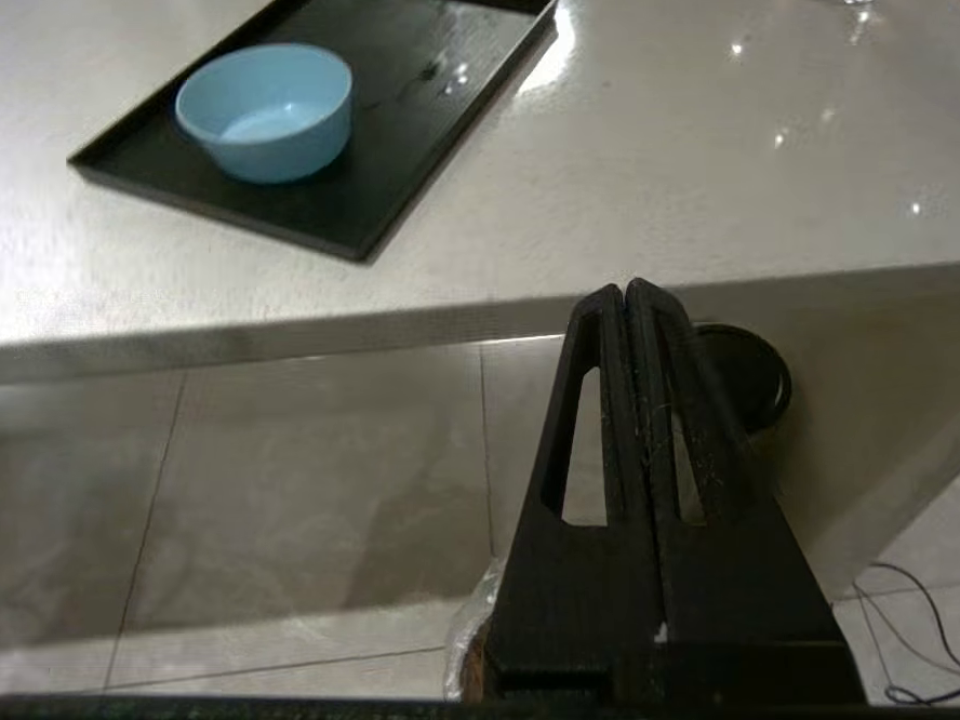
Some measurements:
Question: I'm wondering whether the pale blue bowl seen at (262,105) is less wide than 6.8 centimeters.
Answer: No

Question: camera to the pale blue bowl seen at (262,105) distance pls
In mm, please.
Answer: 540 millimeters

